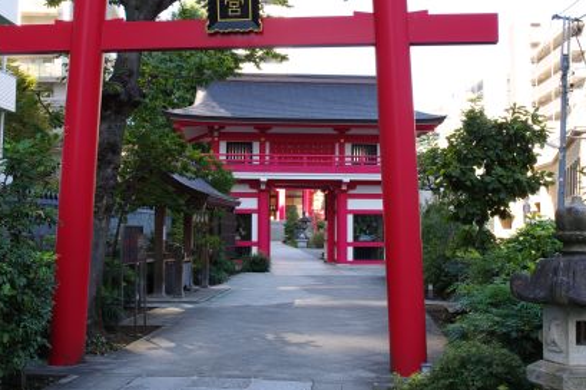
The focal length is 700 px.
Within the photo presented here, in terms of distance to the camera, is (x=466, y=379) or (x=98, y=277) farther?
(x=98, y=277)

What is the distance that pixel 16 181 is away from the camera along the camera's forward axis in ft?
23.8

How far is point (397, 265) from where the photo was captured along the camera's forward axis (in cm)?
821

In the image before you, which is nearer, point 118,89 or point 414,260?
point 414,260

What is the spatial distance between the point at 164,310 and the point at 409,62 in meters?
8.68

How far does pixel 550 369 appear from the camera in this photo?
4.39 metres

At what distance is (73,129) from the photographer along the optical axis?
877 cm

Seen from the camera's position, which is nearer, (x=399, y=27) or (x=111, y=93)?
(x=399, y=27)

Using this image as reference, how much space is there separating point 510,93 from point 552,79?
399cm

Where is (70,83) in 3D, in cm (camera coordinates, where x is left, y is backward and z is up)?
(282, -879, 141)

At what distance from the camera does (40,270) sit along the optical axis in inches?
276

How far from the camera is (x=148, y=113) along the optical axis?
44.4 feet

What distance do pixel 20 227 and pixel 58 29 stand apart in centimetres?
314

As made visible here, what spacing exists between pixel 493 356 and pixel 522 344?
0.85 metres

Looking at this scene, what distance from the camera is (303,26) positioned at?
8.63m

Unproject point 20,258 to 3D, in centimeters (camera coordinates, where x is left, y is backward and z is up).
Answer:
(266, -681, -62)

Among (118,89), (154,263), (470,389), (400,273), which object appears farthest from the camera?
(154,263)

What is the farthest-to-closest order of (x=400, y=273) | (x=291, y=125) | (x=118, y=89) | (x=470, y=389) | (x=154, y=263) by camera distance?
(x=291, y=125), (x=154, y=263), (x=118, y=89), (x=400, y=273), (x=470, y=389)

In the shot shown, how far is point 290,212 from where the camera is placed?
6112 cm

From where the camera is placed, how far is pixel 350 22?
8603mm

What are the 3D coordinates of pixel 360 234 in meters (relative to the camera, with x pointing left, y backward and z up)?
(-3.16, -32.83, -1.84)

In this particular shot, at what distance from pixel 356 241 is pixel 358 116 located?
581 centimetres

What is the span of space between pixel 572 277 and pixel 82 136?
21.0 feet
